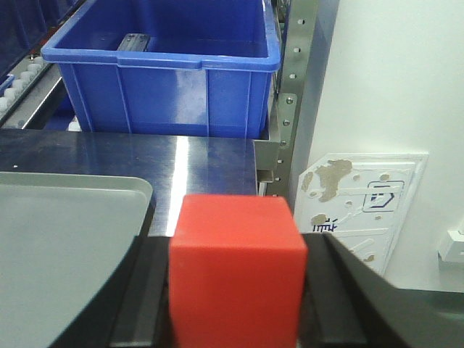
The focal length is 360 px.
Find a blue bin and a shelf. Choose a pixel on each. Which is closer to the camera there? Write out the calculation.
Blue bin: at (167, 80), depth ≈ 55.0 cm
Shelf: at (290, 109), depth ≈ 74.0 cm
Comparison: 55.0 < 74.0
Closer to the camera: blue bin
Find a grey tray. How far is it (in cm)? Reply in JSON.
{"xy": [64, 246], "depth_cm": 39.9}
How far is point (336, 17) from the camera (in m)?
0.70
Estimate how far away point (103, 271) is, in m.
0.37
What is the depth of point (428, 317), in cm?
6.9
